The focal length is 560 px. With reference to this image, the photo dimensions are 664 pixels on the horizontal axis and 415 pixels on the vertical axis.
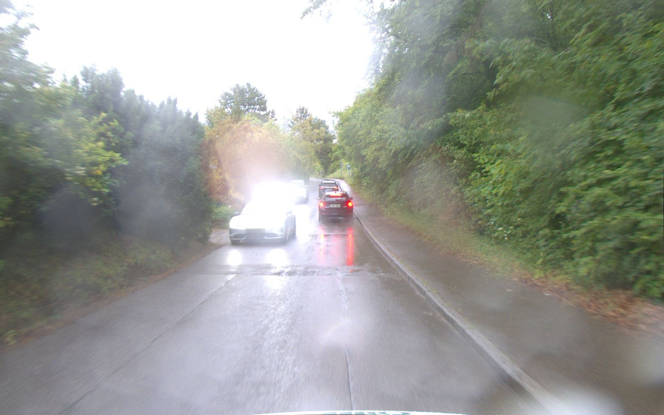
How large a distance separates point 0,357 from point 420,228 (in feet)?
53.8

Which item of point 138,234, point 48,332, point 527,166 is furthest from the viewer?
point 138,234

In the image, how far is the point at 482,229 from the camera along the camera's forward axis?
14.8 m

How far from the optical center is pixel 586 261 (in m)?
7.58

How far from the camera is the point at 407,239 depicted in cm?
1804

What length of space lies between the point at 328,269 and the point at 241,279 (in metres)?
2.31

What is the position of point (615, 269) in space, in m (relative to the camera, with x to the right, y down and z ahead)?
(3.52, 0.78, 7.07)

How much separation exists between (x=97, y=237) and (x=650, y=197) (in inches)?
361

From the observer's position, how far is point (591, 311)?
6.80 metres

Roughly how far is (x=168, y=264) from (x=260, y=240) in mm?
6675

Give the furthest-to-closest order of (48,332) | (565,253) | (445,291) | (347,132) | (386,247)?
(347,132)
(386,247)
(565,253)
(445,291)
(48,332)

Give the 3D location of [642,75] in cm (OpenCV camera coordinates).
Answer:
(481, -193, 881)

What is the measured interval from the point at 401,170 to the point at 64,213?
56.9 feet

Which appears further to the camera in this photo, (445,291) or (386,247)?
(386,247)

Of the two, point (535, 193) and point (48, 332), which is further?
point (535, 193)

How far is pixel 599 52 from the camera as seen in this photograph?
333 inches

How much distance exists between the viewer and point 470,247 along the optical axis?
13382mm

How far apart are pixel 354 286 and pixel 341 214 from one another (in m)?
17.2

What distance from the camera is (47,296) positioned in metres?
7.15

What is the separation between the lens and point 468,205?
15.2 meters

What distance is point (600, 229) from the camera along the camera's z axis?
22.3 ft

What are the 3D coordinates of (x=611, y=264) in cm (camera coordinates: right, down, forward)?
(360, 76, 733)

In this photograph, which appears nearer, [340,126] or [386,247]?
[386,247]
